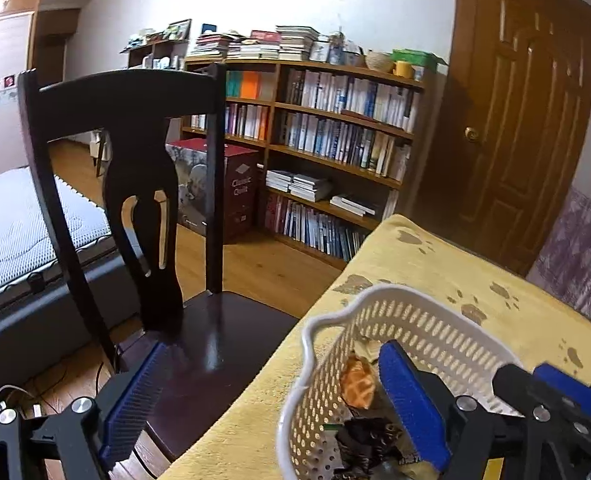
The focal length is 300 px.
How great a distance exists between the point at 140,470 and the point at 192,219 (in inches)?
56.42

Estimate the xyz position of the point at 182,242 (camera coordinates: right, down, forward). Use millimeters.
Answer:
(-669, 10, 1659)

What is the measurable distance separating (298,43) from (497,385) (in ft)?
5.40

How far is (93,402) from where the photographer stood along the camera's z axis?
0.06m

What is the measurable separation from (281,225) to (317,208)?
0.896 feet

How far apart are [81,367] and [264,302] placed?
0.87 metres

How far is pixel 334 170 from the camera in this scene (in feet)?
5.49

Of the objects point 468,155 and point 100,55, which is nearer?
point 468,155

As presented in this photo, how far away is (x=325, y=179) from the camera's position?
5.627ft

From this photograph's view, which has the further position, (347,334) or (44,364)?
(44,364)

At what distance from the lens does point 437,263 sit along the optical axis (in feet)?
1.22

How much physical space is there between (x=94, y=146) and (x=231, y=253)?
2.43m

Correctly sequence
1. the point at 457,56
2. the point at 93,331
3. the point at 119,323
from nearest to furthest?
the point at 93,331
the point at 119,323
the point at 457,56

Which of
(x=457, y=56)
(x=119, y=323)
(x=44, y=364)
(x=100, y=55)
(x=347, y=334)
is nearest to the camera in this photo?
(x=347, y=334)

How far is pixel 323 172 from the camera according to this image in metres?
1.71

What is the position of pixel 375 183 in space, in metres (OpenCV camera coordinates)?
(0.435, -0.312, 1.547)

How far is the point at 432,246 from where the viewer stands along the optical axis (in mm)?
407

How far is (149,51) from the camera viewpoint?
2.06m

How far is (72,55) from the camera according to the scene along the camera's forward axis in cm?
305.9

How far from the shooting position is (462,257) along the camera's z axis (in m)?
0.41

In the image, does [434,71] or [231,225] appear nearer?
[434,71]

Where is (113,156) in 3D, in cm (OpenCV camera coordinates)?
(-29.0, -14.2, 39.9)

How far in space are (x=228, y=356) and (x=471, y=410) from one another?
55.4 centimetres
